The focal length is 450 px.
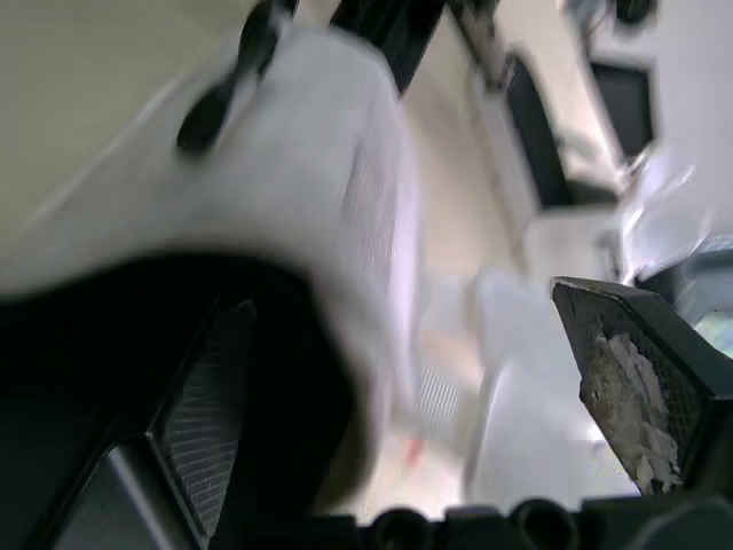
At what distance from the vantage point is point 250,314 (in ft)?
0.30

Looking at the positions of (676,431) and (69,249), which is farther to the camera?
(69,249)

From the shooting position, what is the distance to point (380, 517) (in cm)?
6.0

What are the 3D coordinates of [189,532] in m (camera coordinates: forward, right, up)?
(0.066, -0.027, -0.038)

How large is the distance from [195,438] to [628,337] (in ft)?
0.23

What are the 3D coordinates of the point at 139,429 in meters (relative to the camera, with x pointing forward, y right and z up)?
(0.056, -0.029, -0.019)

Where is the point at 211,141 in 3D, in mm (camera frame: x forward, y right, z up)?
(91, -32, 27)

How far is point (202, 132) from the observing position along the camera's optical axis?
0.09 m

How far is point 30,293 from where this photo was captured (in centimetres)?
8.3

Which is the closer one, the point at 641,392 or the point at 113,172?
the point at 641,392

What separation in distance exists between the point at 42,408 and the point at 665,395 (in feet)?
0.30

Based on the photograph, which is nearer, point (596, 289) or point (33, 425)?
point (33, 425)

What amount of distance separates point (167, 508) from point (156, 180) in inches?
2.40

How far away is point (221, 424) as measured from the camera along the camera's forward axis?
3.14 inches

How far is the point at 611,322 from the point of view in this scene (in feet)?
0.25

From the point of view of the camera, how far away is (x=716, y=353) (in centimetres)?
6.8

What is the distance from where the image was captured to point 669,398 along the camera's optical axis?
0.06 m

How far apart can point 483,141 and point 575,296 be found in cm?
24.1

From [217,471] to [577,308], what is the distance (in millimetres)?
76

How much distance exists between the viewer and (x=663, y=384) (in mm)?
65
